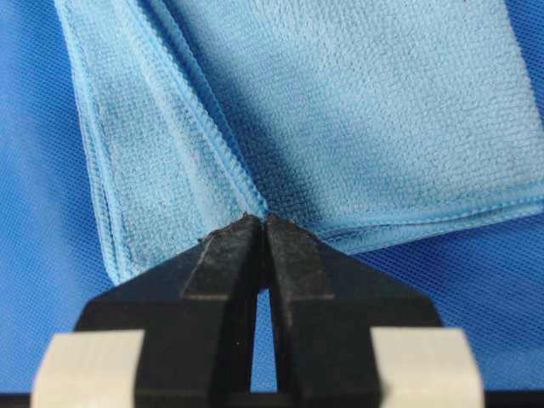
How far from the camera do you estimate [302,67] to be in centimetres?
17.7

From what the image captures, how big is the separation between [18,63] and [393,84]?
0.127m

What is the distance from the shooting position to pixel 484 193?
173 millimetres

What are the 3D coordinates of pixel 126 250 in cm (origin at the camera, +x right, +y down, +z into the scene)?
(-4.6, 1.2, 18.0)

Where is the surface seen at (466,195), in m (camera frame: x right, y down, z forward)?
(0.062, -0.005, 0.173)

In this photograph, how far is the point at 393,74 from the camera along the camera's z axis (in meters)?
0.175

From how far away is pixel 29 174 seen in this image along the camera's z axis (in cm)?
19.4

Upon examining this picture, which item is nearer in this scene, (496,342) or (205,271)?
(205,271)

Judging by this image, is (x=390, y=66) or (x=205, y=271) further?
(x=390, y=66)

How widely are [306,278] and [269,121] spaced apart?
0.298ft

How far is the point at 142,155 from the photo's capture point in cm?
18.0

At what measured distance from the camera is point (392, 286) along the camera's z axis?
9.2 centimetres

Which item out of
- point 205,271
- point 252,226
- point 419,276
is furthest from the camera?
point 419,276

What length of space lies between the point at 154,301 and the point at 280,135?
4.05 inches

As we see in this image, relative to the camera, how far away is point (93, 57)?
183mm

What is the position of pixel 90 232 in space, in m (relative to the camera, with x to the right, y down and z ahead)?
(-0.062, 0.007, 0.191)

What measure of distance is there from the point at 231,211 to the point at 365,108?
54 millimetres

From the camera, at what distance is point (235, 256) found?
0.114 metres

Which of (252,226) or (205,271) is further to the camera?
(252,226)

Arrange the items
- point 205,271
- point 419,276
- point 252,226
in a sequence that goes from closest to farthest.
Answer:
point 205,271, point 252,226, point 419,276

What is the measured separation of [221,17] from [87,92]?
0.050m

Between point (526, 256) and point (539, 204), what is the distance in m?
0.017

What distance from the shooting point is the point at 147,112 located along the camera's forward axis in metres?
0.180
